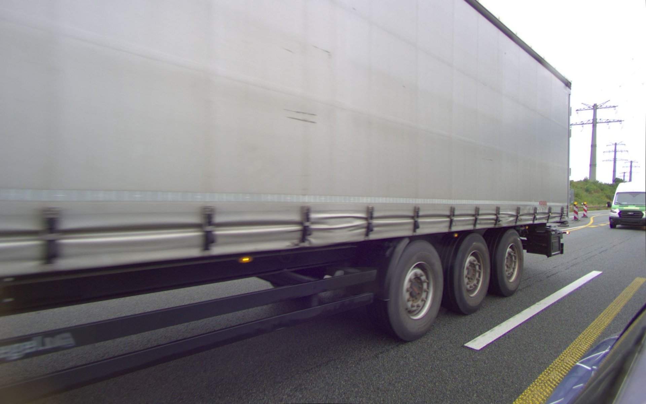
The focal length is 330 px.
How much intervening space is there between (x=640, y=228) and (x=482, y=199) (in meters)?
20.5

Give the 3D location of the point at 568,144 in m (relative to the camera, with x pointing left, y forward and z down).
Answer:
(-5.11, 6.83, -1.06)

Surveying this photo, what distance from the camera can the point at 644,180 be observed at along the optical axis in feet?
64.4

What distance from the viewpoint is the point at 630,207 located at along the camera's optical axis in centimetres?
1843

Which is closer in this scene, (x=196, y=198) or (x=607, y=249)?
(x=196, y=198)

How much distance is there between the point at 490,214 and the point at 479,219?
11.9 inches

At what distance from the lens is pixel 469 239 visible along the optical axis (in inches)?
168

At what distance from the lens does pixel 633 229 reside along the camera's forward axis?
1745 centimetres

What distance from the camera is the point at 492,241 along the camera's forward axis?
195 inches

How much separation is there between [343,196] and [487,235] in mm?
3168

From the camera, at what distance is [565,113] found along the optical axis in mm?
6811

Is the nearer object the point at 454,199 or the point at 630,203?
the point at 454,199

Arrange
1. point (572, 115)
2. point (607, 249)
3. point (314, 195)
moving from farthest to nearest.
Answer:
point (607, 249) > point (572, 115) > point (314, 195)

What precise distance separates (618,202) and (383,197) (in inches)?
924

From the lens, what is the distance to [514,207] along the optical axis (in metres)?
5.10

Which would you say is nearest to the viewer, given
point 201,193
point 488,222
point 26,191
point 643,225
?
point 26,191

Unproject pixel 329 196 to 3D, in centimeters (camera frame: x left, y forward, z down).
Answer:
(-8, 250, -1)

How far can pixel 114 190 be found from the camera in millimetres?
1612

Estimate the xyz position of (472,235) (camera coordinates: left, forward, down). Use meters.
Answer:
(-2.03, 4.41, 0.47)

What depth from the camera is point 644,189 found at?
19064mm

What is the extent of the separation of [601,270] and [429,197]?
6175 mm

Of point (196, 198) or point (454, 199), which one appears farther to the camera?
point (454, 199)

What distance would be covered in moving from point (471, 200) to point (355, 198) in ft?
7.10
